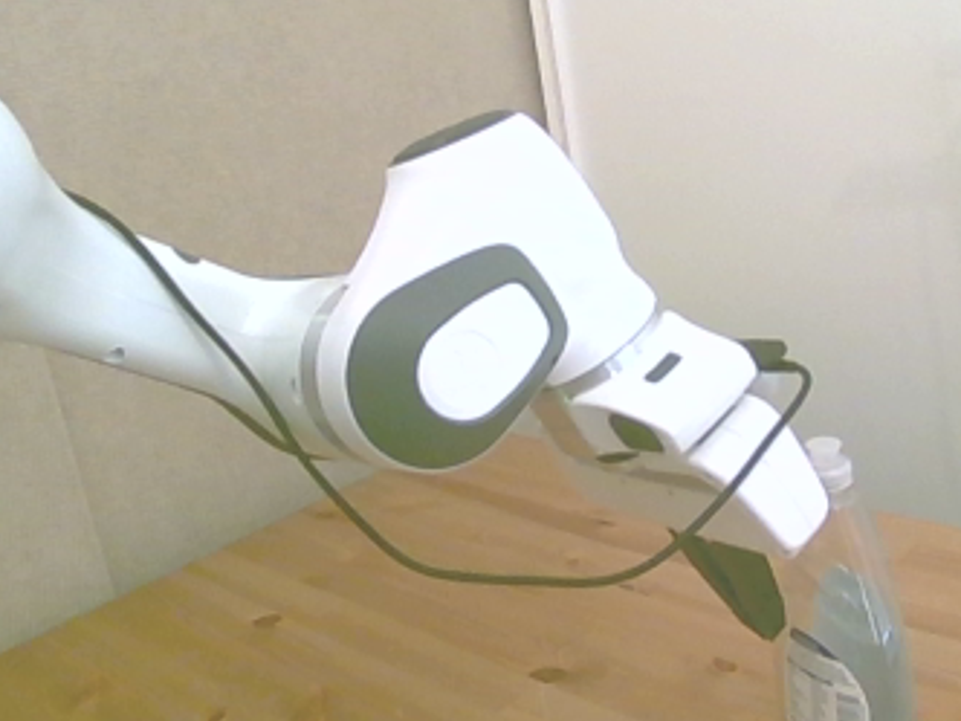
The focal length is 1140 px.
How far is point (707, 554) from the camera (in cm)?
64.9
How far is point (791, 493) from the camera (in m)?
0.550
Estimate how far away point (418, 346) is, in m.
0.478
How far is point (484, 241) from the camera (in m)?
0.517
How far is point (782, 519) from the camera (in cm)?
54.7
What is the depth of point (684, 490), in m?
0.595
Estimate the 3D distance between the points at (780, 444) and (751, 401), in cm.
2.5
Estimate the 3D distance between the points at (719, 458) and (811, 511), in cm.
5.8
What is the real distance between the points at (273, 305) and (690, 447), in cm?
21.8
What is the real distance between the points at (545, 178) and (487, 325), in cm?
8.2
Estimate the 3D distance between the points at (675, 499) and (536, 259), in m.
0.164
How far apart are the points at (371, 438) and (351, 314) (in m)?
0.054
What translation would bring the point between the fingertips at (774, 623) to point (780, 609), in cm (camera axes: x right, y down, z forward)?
0.2, -1.1, -1.0
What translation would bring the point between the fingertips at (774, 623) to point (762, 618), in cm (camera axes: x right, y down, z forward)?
-0.9, -0.9, -2.0
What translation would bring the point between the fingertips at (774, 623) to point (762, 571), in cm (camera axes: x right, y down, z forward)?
-1.0, -3.7, -2.6
